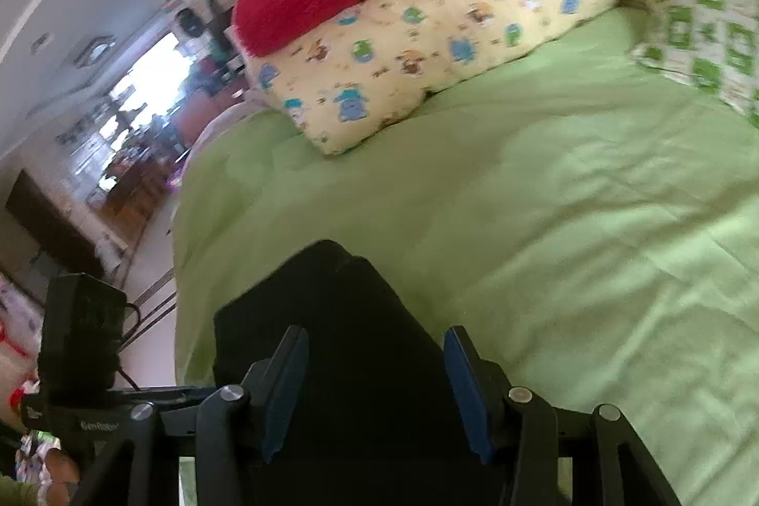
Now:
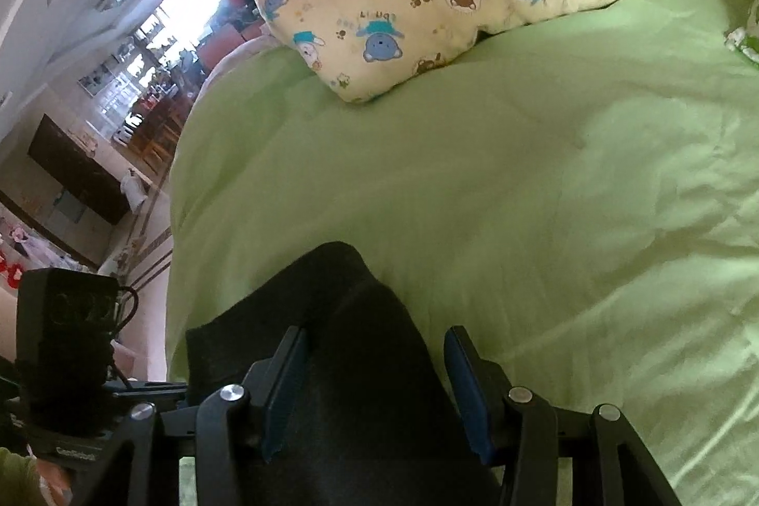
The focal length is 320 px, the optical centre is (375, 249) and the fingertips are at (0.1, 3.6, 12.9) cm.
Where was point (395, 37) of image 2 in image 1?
[362, 101]
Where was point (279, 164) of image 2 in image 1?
[275, 205]
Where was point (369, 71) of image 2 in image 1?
[342, 129]
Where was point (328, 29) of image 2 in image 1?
[311, 97]
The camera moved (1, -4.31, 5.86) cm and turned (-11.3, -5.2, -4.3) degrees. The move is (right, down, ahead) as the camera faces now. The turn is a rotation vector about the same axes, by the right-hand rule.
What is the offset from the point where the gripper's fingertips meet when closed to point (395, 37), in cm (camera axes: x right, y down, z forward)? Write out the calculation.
In image 1: (362, 101)
Lens distortion: too large to triangulate
Depth ~ 19.5 cm
Right of the camera ~ 1.4 cm
Down from the camera ~ -15.5 cm
From the fingertips = (right, down, depth) - fingertips = (1.4, -15.5, 19.5) - (0.1, 3.6, 12.9) = (1.3, -19.1, 6.6) cm
Would the fingertips close on that exact spot? no
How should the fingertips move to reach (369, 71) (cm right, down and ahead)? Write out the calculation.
In image 1: (342, 129)
Lens distortion: too large to triangulate
Depth ~ 21.4 cm
Right of the camera ~ -0.5 cm
Down from the camera ~ -13.4 cm
From the fingertips = (right, down, depth) - fingertips = (-0.5, -13.4, 21.4) - (0.1, 3.6, 12.9) = (-0.6, -17.0, 8.5) cm
Would the fingertips close on that exact spot? no
